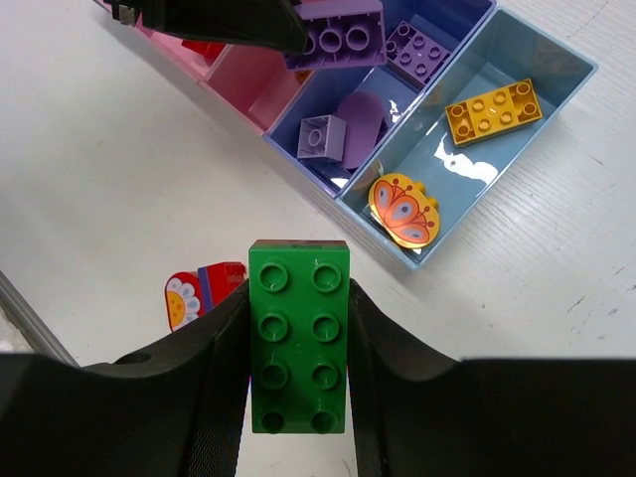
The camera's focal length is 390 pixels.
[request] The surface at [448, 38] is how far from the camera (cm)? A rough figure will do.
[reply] 32cm.
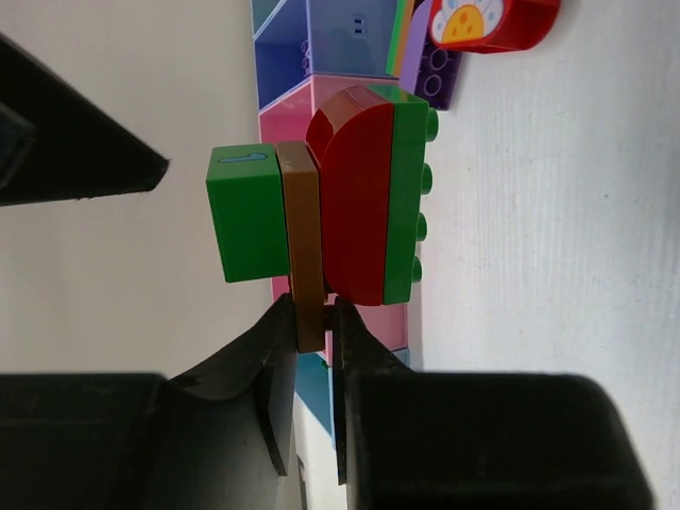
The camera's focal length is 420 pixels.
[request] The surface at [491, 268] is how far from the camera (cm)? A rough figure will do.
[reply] 26cm.
